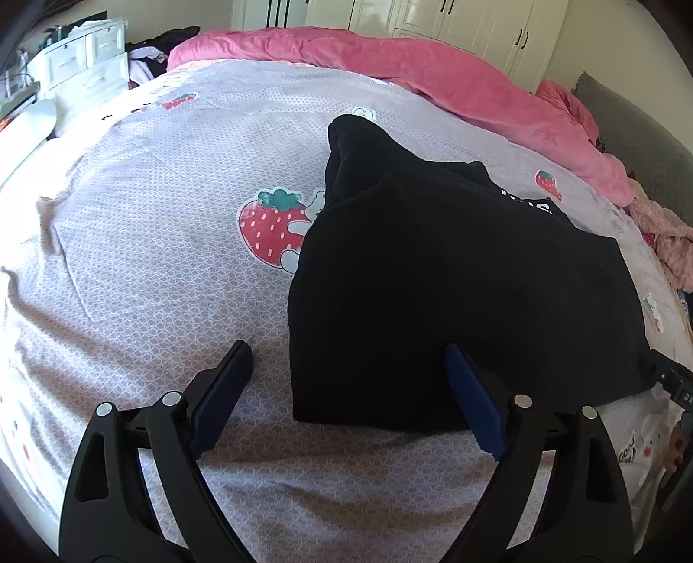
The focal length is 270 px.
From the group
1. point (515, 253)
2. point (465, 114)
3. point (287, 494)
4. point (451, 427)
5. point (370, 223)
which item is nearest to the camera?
point (287, 494)

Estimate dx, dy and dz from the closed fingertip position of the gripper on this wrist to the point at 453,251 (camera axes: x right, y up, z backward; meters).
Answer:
(0.059, 0.048, -0.008)

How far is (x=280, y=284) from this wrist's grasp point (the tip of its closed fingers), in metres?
0.05

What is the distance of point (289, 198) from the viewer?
18.3 cm

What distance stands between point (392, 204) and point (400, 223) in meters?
0.01

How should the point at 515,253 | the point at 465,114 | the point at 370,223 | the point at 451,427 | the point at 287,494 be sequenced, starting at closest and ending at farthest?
the point at 287,494
the point at 451,427
the point at 370,223
the point at 515,253
the point at 465,114

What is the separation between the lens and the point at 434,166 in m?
0.21

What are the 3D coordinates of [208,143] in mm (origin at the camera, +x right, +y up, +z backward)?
(-131, 126, -207)

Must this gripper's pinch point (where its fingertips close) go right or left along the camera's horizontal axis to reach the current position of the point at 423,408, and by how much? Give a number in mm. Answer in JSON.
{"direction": "right", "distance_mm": 33}

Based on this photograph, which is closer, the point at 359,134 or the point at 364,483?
the point at 364,483

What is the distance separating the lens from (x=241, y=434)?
0.289 feet

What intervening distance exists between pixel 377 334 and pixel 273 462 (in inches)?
2.72

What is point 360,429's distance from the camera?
98 mm

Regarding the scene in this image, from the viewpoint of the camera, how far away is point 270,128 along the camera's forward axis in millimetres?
237

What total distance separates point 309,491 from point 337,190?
0.15m

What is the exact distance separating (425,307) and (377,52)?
0.60m

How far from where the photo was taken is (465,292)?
0.13m

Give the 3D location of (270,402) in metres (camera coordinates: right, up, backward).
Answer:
(-0.032, -0.053, -0.099)

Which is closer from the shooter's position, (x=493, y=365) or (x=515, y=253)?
(x=493, y=365)

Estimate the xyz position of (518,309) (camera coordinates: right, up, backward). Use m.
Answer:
(0.101, -0.019, -0.132)

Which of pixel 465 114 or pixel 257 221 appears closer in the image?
pixel 257 221

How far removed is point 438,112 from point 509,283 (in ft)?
1.24

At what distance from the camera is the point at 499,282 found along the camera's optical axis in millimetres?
138

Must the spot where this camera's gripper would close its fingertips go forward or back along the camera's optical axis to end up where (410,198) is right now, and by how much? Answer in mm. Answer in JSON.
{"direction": "forward", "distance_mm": 23}

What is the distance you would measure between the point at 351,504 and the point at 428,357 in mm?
73

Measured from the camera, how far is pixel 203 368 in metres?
0.10

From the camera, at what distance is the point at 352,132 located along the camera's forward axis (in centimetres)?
17.3
